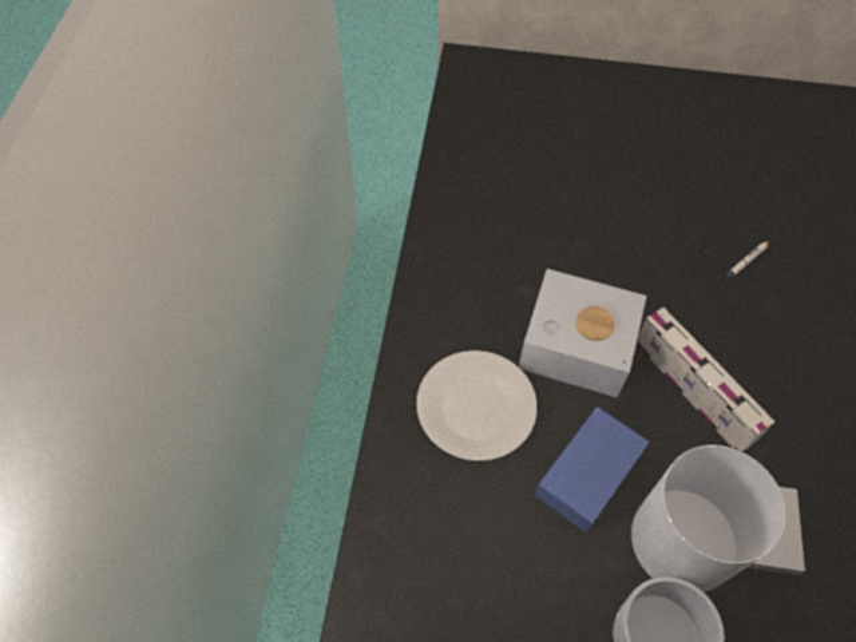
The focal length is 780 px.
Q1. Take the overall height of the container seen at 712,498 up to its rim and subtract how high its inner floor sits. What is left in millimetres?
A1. 155

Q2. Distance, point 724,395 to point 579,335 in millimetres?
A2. 209

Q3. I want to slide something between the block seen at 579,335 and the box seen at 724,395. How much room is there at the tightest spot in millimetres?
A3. 8

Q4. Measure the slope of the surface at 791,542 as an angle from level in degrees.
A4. 0

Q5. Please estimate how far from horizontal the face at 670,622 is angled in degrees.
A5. 0

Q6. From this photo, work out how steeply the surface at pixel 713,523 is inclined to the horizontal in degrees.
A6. 0

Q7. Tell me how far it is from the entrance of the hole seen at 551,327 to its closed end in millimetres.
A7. 6

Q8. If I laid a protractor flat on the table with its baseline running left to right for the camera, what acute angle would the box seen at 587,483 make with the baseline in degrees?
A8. 51

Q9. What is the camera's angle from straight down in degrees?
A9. 31

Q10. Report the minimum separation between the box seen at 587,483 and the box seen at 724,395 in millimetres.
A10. 112

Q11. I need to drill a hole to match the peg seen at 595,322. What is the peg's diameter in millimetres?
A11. 54

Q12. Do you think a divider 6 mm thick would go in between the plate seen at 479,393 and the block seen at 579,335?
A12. yes

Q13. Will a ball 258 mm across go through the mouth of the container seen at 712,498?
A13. no

